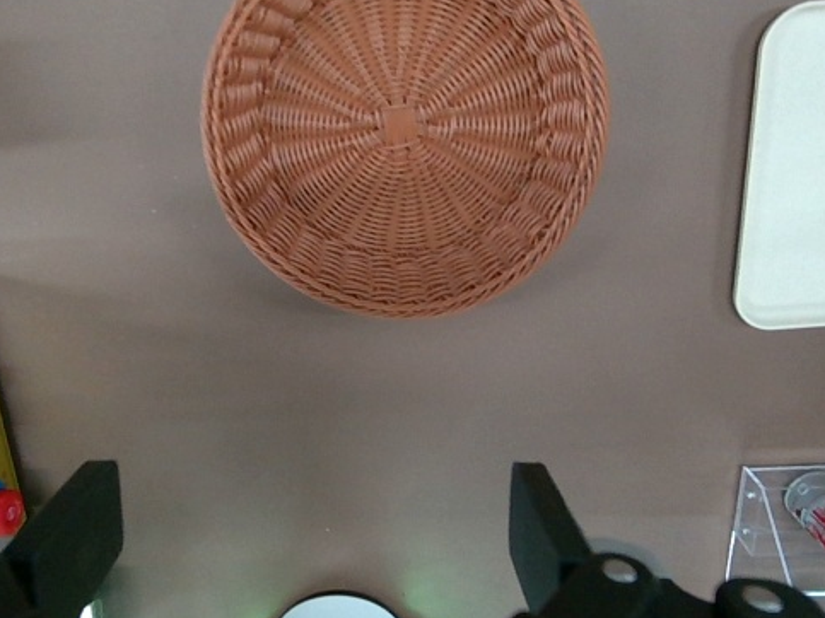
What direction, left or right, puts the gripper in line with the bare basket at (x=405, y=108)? Right, judging by the image.
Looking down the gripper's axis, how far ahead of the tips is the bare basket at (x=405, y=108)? Roughly 37.4 cm.
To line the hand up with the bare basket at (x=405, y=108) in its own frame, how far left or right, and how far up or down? Move 4.2 cm right and 11.0 cm up.
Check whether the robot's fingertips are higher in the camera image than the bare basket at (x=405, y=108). No.
